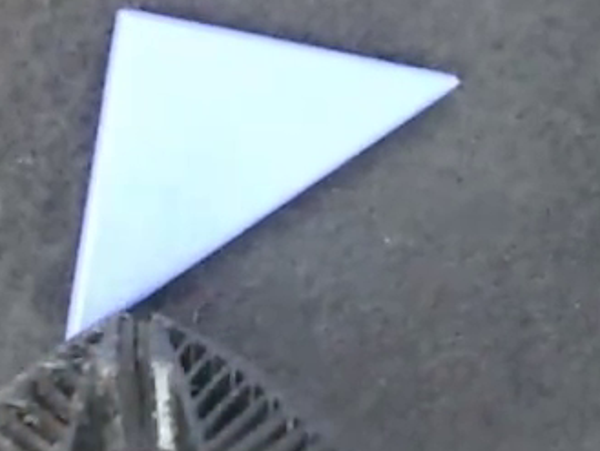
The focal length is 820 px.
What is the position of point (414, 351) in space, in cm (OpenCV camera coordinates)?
(1.9, 2.1, 13.9)

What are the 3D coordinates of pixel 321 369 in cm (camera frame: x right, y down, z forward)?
(0.4, 2.4, 13.6)

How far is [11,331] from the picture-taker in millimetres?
124

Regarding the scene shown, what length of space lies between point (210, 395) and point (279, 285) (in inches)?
1.19

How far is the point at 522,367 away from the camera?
0.144m

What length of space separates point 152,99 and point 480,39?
51 mm

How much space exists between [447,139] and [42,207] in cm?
6.3

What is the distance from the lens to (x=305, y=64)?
117 mm

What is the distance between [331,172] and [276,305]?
23 mm

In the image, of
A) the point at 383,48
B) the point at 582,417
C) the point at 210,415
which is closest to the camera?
the point at 210,415

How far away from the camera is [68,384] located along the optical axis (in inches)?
4.13

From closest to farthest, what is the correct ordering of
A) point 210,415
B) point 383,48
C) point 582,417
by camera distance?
point 210,415 < point 383,48 < point 582,417

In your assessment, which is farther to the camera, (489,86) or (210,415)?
(489,86)

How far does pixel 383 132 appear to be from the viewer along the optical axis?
0.396 feet

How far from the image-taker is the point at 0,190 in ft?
0.391

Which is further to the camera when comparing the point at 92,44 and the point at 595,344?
the point at 595,344

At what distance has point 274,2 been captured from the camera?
0.120m

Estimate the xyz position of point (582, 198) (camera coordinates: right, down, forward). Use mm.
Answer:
(45, -4, 138)

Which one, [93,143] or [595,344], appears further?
[595,344]

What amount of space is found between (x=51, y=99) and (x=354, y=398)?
6.9cm

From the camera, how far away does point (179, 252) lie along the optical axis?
4.59 inches

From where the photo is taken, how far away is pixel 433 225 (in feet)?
0.439

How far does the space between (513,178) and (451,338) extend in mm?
28
